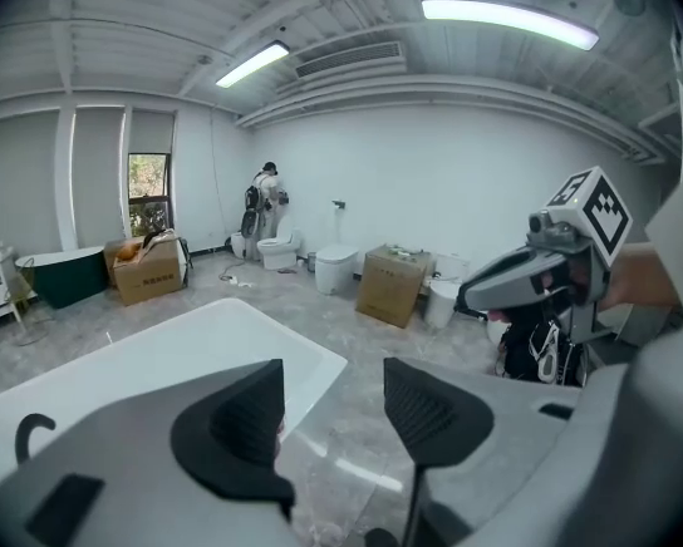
[request] Please verify whether the lens is less than 1.2m from pixel (270, 196).
[reply] Nope
[request] Pixel (355, 392) and pixel (476, 169): how much farther off is the second one? Roughly is fine.
[reply] 0.7m
[request] Estimate the distance between the camera and pixel (460, 181). Roughly is fine.
[reply] 2.0m
[request] How far is pixel (279, 285) from where the picture was taken? Roughly is fine.
[reply] 2.5m
